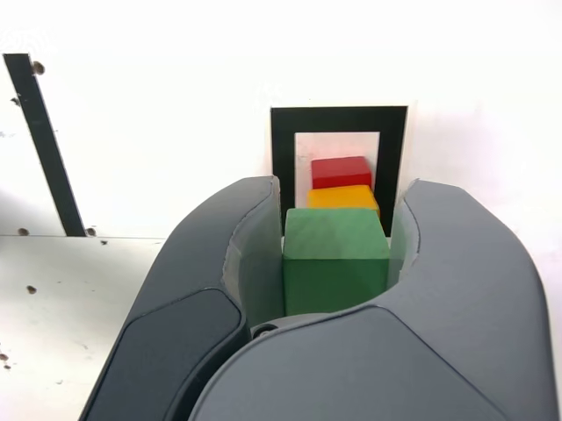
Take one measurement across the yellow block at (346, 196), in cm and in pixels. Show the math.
Real size ≈ 4.3 cm
Endpoints: (309, 192), (376, 201)
Size in the image = sqrt((376 - 309)^2 + (201 - 192)^2) = 68 px
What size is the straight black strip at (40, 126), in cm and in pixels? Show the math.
Real size ≈ 14.9 cm
Endpoints: (15, 53), (79, 236)
Size in the image = sqrt((79 - 15)^2 + (236 - 53)^2) = 194 px
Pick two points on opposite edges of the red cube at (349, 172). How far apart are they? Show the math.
Real size ≈ 3.9 cm
Endpoints: (312, 173), (371, 172)
Size in the image = sqrt((371 - 312)^2 + (173 - 172)^2) = 59 px
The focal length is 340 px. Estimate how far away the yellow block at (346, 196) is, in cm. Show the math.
Depth = focal length * real size / size in the image = 340 * 4.3 / 68 = 21.5 cm
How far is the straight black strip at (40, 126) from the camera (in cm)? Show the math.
Depth = focal length * real size / size in the image = 340 * 14.9 / 194 = 26.1 cm
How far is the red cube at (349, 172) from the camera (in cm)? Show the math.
Depth = focal length * real size / size in the image = 340 * 3.9 / 59 = 22.5 cm
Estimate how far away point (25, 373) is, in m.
0.390
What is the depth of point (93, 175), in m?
0.279
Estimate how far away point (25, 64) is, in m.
0.245
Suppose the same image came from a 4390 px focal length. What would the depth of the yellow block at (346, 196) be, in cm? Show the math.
Depth = focal length * real size / size in the image = 4390 * 4.3 / 68 = 277.6 cm
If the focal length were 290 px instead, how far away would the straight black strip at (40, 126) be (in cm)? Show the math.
Depth = focal length * real size / size in the image = 290 * 14.9 / 194 = 22.3 cm
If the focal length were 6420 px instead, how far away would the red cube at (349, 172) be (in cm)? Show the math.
Depth = focal length * real size / size in the image = 6420 * 3.9 / 59 = 424.4 cm
